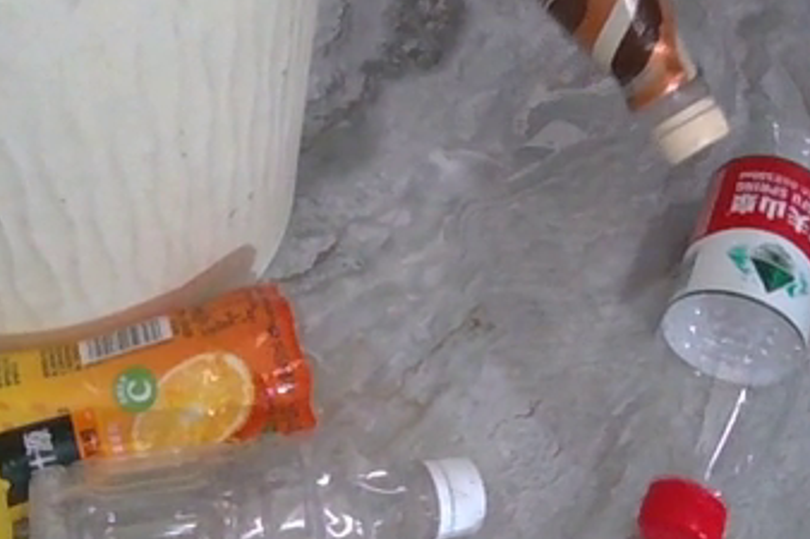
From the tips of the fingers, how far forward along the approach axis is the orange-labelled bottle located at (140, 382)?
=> Approximately 20.1 cm.
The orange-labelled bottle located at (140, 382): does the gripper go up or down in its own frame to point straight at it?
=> Down.
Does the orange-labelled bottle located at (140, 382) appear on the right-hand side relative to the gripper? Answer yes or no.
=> no
